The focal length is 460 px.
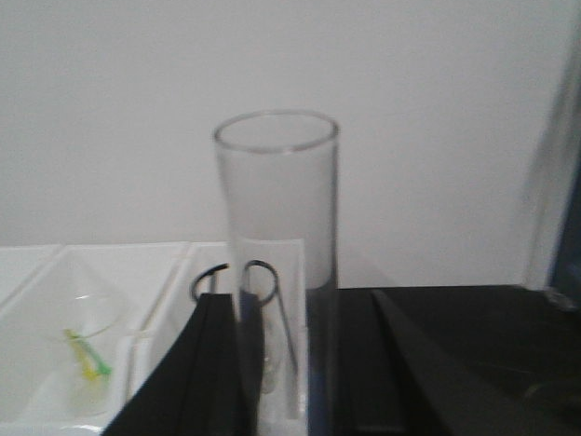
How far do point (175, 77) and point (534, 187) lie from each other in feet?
1.545

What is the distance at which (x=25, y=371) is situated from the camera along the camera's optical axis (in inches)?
18.93

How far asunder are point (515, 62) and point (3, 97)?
0.618m

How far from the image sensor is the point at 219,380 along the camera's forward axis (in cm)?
8.2

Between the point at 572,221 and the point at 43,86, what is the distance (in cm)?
67.4

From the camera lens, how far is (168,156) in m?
0.588

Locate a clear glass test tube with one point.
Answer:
(276,265)

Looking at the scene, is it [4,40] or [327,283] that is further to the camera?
[4,40]

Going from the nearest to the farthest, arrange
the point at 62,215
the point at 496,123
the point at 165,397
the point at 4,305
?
the point at 165,397 → the point at 4,305 → the point at 496,123 → the point at 62,215

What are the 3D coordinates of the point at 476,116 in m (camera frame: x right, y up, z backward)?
(0.225, 0.123, -0.553)

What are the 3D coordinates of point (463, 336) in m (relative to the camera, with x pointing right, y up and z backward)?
(0.206, -0.142, -0.555)

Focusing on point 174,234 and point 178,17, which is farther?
point 174,234

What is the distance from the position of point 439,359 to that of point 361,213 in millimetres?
535

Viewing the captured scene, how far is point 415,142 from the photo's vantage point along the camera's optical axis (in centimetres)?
56.8

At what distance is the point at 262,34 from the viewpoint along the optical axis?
522 millimetres

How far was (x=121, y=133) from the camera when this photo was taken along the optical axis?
1.895 feet

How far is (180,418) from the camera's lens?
0.232ft

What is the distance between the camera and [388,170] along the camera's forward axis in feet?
1.920
